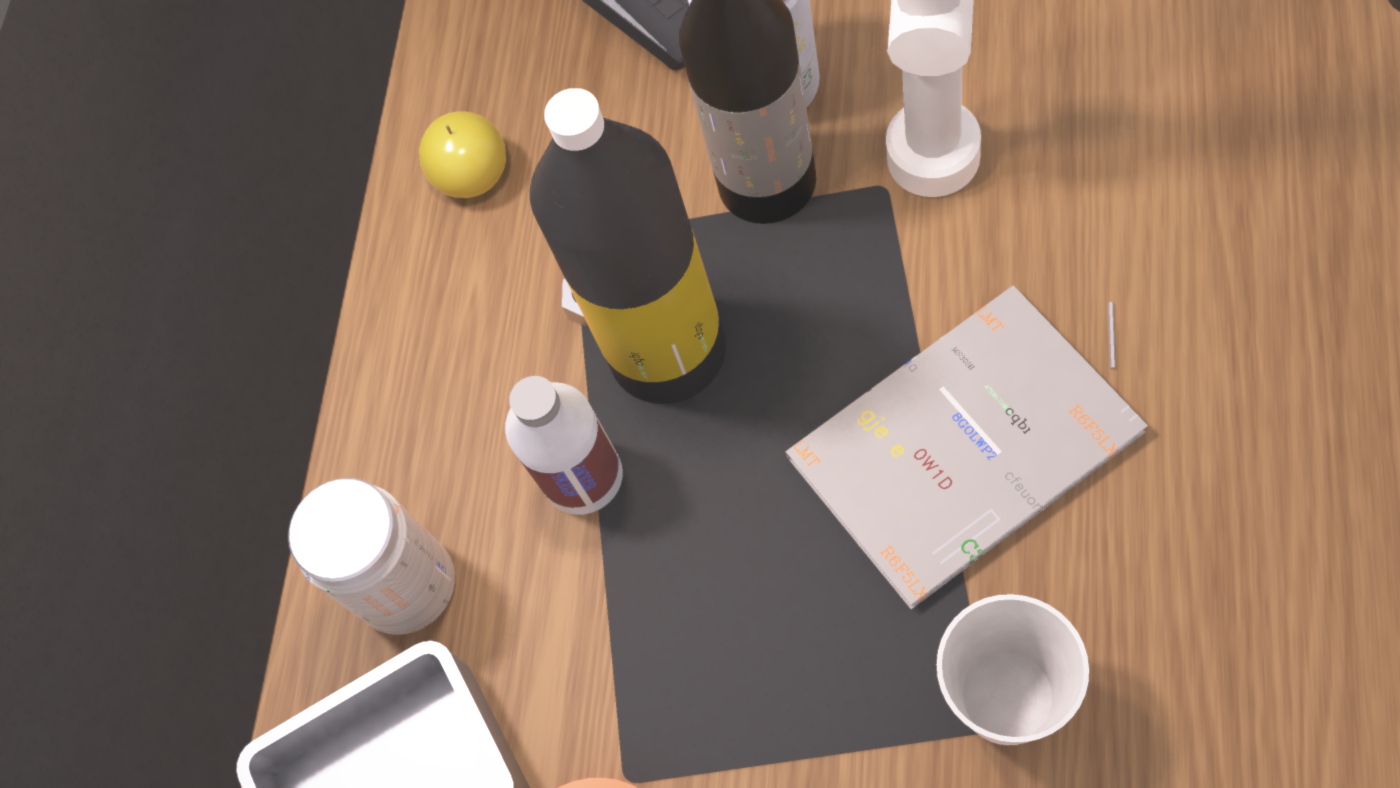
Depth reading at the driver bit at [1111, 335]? Around 106.1 centimeters
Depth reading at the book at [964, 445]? Around 103.4 centimeters
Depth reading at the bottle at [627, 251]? Around 89.0 centimeters
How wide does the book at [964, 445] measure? Around 14.0 centimeters
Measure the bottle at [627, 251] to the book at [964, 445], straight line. Around 29.2 centimeters
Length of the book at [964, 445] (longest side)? Around 20.4 centimeters
